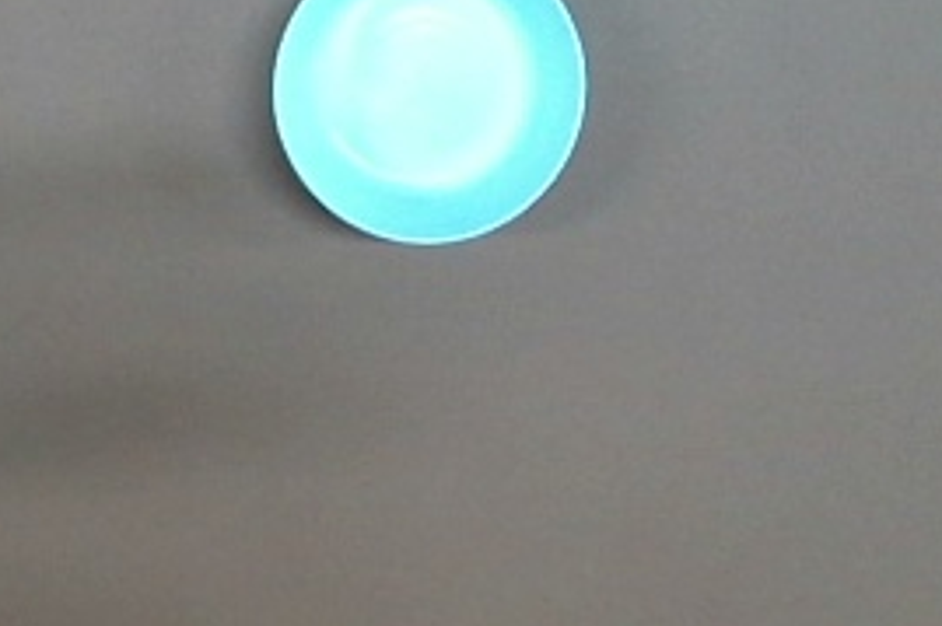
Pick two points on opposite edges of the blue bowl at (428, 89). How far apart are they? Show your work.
True span ≈ 12.6 cm
Edges: (271, 87), (590, 87)
Span in pixels = 590 - 271 = 319 px
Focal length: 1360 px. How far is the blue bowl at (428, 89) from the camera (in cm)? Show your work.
Distance = focal length × true span / span in pixels = 1360 × 12.6 / 319 = 53.7 cm
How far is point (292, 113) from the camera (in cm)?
55.3
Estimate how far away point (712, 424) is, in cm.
58.8
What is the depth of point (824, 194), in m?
0.56
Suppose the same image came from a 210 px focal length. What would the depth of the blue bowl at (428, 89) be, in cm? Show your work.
Distance = focal length × true span / span in pixels = 210 × 12.6 / 319 = 8.3 cm
